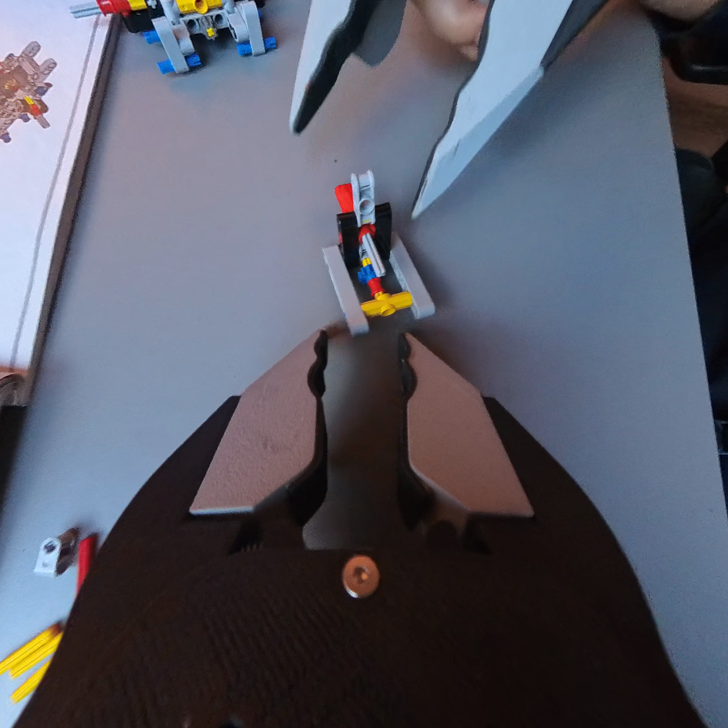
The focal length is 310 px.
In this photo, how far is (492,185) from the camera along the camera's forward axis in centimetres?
17.9

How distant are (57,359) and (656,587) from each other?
294 mm

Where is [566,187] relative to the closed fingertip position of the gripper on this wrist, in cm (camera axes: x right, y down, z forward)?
(12.0, -8.9, 2.8)

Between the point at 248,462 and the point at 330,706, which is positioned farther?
the point at 248,462

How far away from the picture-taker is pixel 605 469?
0.146m

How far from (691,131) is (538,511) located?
1.767 metres

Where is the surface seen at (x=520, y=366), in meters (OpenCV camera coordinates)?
(0.079, 0.001, 0.155)

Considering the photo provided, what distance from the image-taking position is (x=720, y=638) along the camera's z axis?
13.1 cm

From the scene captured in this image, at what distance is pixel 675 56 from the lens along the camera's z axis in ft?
0.759

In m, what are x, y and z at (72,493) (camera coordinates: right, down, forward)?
(-0.128, 0.057, 0.134)

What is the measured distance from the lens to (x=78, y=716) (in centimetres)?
3.7

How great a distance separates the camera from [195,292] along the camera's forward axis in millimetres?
157

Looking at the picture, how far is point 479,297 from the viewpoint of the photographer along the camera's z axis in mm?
163

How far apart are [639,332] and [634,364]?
19 mm

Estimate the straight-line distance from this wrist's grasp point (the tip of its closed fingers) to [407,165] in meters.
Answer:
0.108

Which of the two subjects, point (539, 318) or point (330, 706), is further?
point (539, 318)

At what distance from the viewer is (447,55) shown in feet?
0.655

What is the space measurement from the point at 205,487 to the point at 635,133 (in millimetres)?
295

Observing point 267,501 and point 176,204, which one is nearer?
point 267,501

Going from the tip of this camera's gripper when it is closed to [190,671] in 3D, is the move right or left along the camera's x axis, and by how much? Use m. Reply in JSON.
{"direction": "left", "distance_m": 0.023}

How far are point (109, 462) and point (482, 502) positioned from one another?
158mm

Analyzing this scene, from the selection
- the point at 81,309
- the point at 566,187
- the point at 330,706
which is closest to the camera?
the point at 330,706

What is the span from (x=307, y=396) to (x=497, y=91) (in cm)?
13.1

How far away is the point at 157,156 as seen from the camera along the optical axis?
17.4cm

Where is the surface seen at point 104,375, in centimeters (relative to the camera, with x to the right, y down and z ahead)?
(-12.4, 0.5, 14.6)

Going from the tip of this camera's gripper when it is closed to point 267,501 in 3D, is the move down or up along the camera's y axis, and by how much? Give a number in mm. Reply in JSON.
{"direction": "down", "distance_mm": 44}

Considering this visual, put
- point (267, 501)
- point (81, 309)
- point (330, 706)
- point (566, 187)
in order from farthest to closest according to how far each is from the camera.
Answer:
1. point (566, 187)
2. point (81, 309)
3. point (267, 501)
4. point (330, 706)
